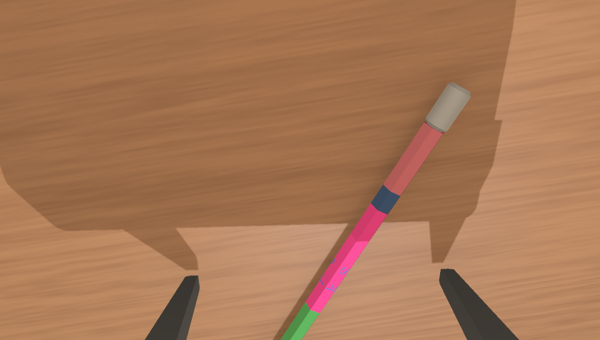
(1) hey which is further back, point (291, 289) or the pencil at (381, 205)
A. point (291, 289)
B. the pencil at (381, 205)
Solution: A
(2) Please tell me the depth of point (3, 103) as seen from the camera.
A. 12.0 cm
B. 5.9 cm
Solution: A
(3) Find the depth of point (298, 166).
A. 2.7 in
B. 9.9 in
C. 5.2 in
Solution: C
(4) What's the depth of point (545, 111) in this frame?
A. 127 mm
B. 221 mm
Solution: A
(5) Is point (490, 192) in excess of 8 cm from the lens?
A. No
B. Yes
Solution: B
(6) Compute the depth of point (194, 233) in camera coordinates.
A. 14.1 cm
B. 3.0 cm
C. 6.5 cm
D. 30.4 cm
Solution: A
